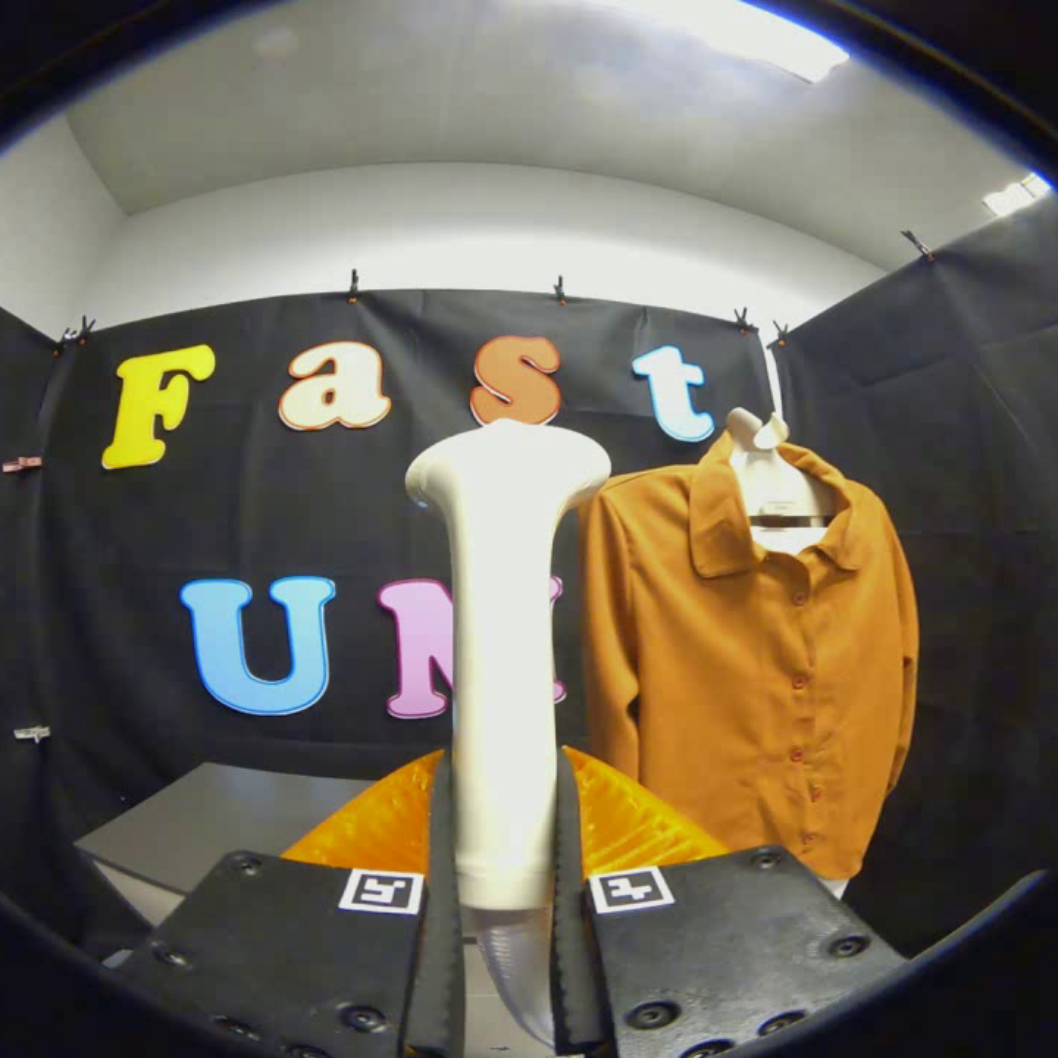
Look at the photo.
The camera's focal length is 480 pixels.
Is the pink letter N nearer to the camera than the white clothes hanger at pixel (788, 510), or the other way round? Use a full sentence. Comparing how far the white clothes hanger at pixel (788, 510) and the pink letter N are from the camera, the nearer is the white clothes hanger.
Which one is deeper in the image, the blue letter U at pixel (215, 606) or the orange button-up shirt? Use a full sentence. Between the orange button-up shirt and the blue letter U at pixel (215, 606), the more distant from the lens is the blue letter U.
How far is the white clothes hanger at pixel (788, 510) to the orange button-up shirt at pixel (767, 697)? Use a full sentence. The estimated distance from the orange button-up shirt at pixel (767, 697) to the white clothes hanger at pixel (788, 510) is 22.3 centimetres.
